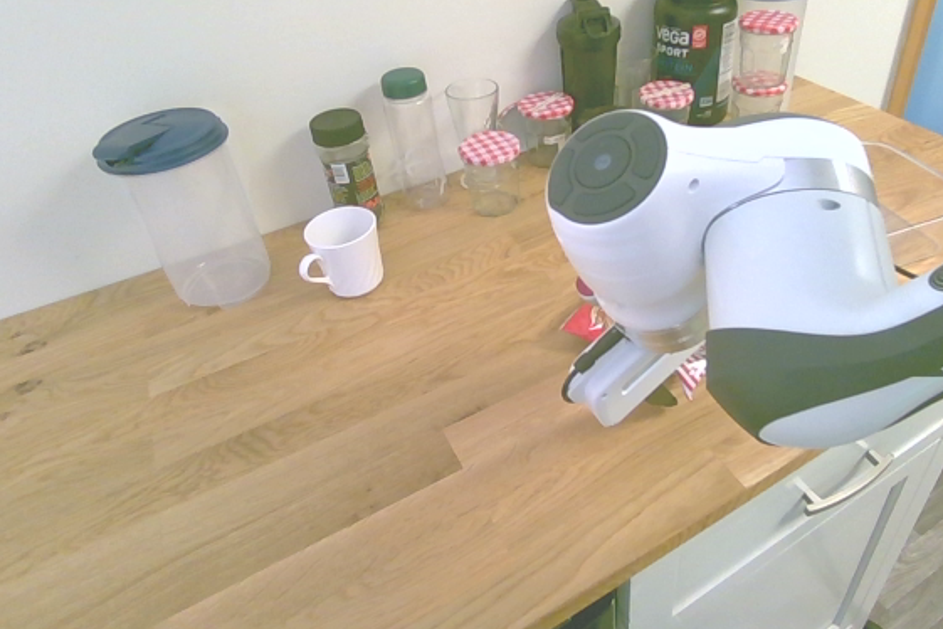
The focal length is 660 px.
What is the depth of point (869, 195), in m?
0.335
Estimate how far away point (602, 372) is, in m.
0.477
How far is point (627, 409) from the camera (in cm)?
52.2
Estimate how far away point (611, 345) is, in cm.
46.8
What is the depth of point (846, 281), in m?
0.302
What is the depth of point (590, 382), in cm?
47.8
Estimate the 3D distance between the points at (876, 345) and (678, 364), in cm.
26.0
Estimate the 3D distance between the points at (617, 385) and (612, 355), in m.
0.023
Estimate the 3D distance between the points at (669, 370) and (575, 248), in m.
0.214
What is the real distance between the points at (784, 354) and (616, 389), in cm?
20.6
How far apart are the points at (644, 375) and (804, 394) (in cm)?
21.7
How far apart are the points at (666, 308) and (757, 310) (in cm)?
9.6
